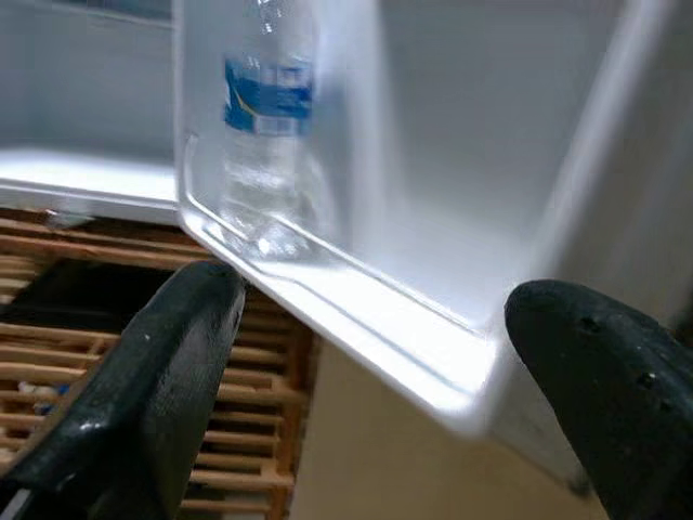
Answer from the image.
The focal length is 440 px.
* **lens-to-spot at pixel [544, 247] distance (millimeters):** 178
* **the spot at pixel [187, 73] camera depth (millimeters):** 357
* **the spot at pixel [627, 428] range from camera (millimeters):** 68
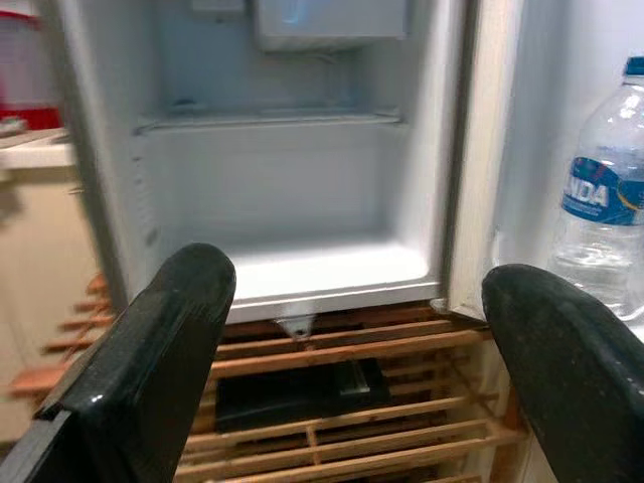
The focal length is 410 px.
* **lens-to-spot at pixel [482, 111] distance (millimeters):** 361
* **the spot at pixel [335, 261] camera depth (millimeters):** 573
* **the spot at pixel [484, 129] range from camera (millimeters):** 363
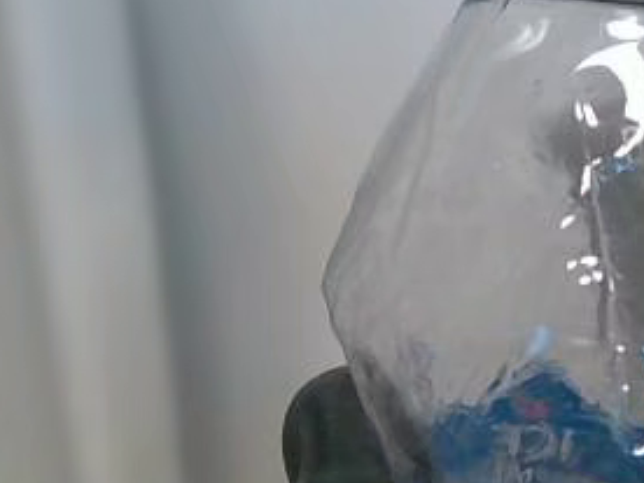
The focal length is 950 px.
* **lens-to-spot at pixel [386, 386] distance (millimeters):** 78
* **the spot at pixel [549, 31] camera depth (millimeters):** 71
* **the spot at pixel [351, 460] range from camera (millimeters):** 77
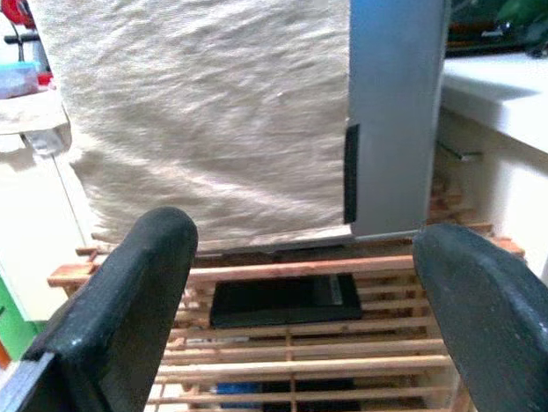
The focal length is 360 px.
* **lens-to-spot at pixel [395, 124] distance (millimeters):** 372
* **the spot at pixel [437, 301] camera depth (millimeters):** 91
* **the spot at pixel [348, 203] range from camera (millimeters):** 409
